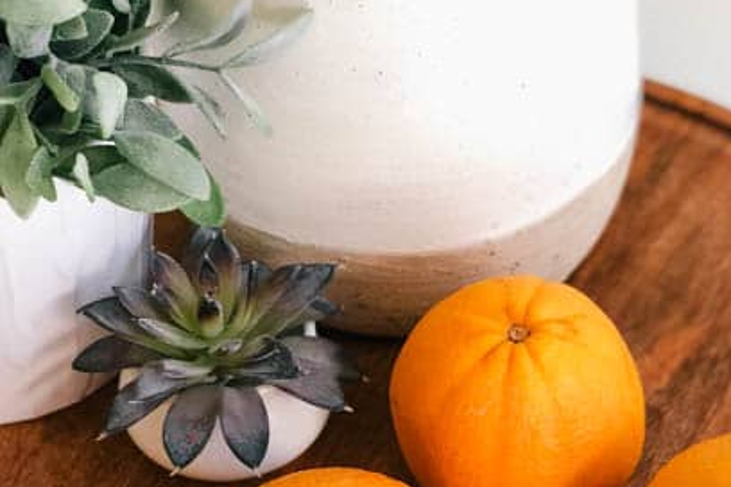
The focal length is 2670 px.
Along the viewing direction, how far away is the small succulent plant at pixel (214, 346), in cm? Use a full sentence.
The estimated depth of the small succulent plant at pixel (214, 346) from the camera is 80 centimeters.

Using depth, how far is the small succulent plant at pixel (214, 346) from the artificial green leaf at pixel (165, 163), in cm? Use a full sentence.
The 3D distance between the small succulent plant at pixel (214, 346) and the artificial green leaf at pixel (165, 163) comes to 7 centimeters.

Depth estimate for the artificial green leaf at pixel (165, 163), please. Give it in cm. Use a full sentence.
The estimated depth of the artificial green leaf at pixel (165, 163) from the camera is 75 centimeters.

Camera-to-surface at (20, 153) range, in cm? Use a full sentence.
The camera's distance to the surface at (20, 153) comes out to 73 centimeters.

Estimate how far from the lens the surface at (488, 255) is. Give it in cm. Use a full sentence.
Seen from the camera, the surface at (488, 255) lies at a depth of 84 centimeters.

